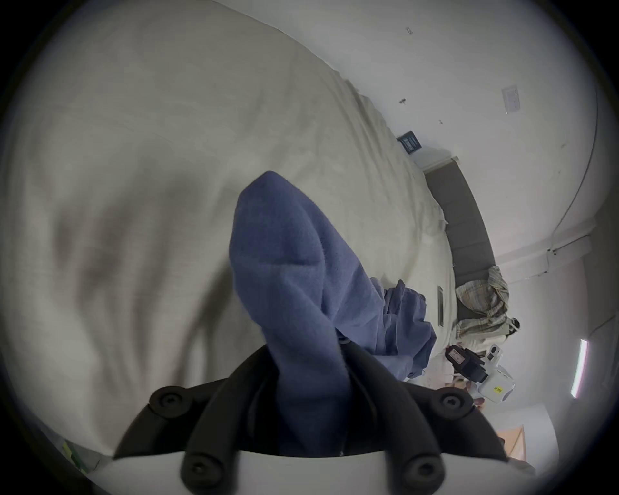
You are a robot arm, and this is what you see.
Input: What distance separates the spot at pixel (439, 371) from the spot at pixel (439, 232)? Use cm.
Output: 256.1 cm
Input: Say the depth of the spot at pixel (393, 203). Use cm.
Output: 41.4 cm
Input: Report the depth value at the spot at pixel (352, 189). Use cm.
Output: 28.5 cm
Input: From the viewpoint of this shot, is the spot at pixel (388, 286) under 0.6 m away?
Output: Yes
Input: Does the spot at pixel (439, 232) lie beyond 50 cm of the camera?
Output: Yes
